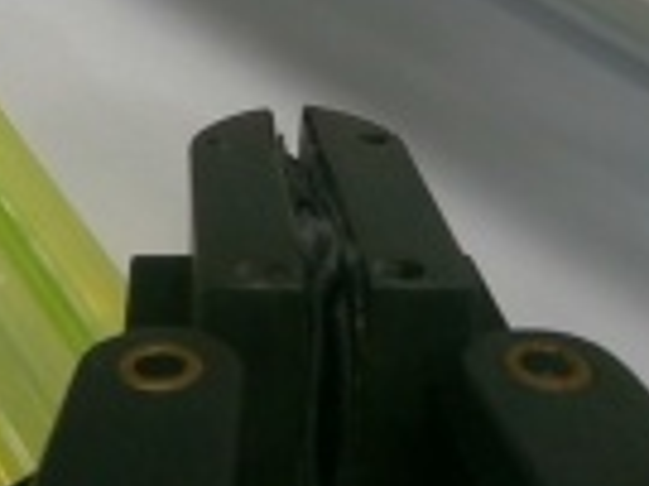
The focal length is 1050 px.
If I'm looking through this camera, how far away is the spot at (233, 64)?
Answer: About 0.190 meters from the camera.
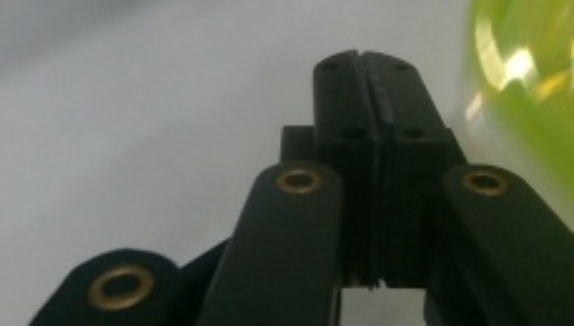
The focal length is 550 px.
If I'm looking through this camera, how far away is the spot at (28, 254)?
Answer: About 0.152 meters from the camera.
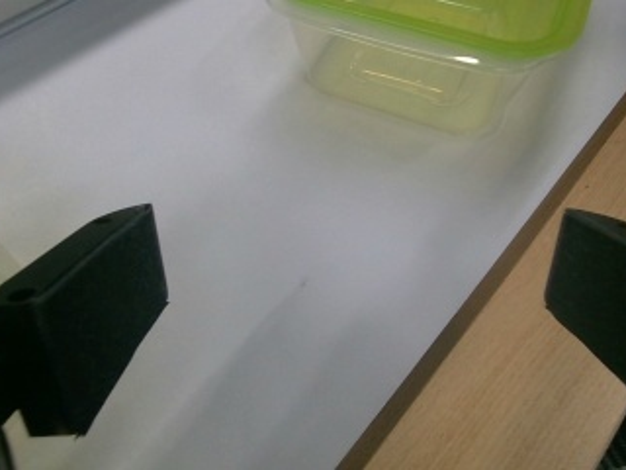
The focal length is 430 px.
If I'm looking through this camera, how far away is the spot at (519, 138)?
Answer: About 0.175 meters from the camera.
